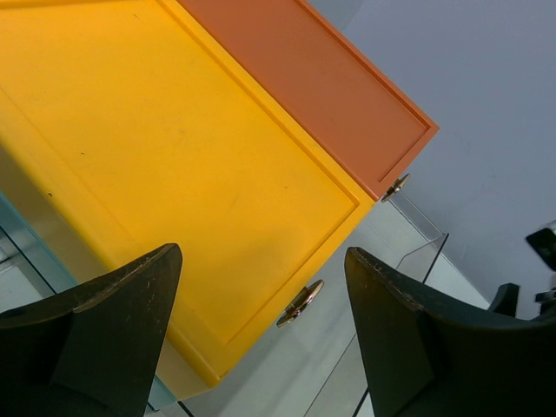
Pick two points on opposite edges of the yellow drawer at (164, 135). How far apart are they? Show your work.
Real size ≈ 17.4 cm
Edges: (52, 248), (236, 63)
Size in the image = √((236 - 52)² + (248 - 63)²) = 261 px
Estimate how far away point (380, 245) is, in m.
0.568
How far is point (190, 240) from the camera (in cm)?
17.0
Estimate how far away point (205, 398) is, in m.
0.342
